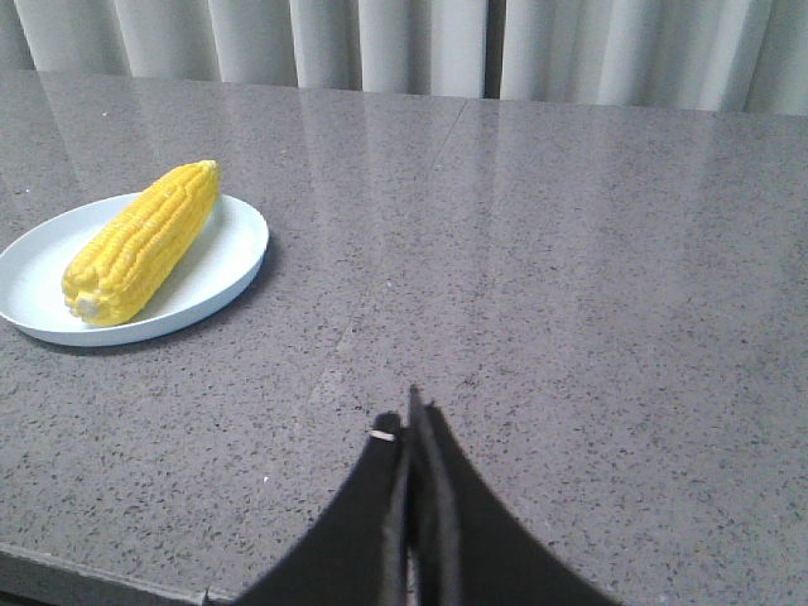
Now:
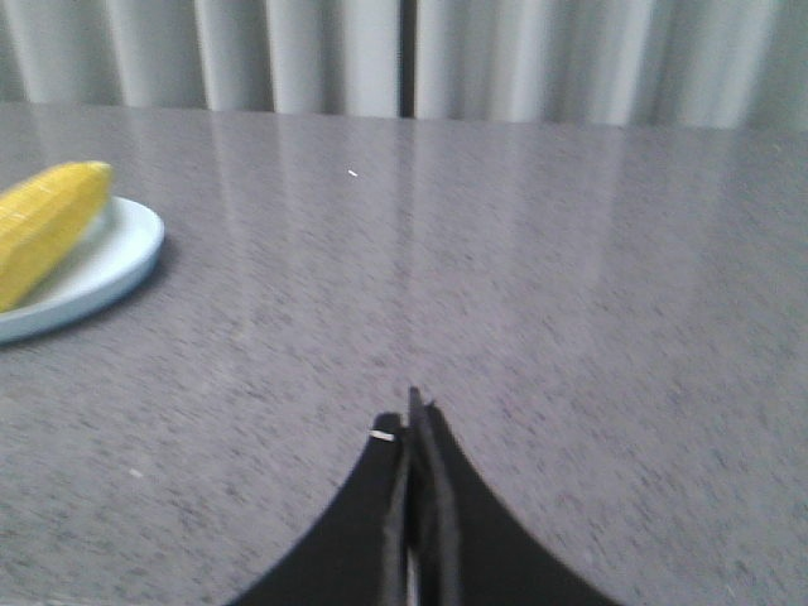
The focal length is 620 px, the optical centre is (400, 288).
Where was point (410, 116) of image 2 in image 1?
[494, 97]
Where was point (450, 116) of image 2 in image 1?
[534, 97]
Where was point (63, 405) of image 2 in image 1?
[198, 408]
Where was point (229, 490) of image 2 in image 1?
hidden
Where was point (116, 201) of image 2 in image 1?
[224, 198]
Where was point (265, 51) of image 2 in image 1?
[352, 27]
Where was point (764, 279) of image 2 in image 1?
out of view
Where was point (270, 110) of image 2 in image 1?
[357, 88]
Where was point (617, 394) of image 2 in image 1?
[696, 428]
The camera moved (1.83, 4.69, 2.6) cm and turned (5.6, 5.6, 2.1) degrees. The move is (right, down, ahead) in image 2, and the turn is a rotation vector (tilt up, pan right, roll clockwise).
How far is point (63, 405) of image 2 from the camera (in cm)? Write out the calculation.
Same point in image 1: (198, 408)
Lens distortion: small
Corrected for the turn = (198, 408) rotated by (-5.6, -5.6, -2.1) degrees = (128, 487)
Disparity in y = 487 − 405 = 82 px
Pixels from centre = 487 − 288 = 199 px
Depth = (focal length × move down − pixels from centre × move ahead) / disparity = (620 × 4.69 − 199 × 2.6) / 82 = (2907.8 − 517.4) / 82 = 2390.4 / 82 = 29.2 cm
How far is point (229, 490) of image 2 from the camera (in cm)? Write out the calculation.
Same point in image 1: hidden, so can't triangulate
Estimated depth ≈ 24.8 cm
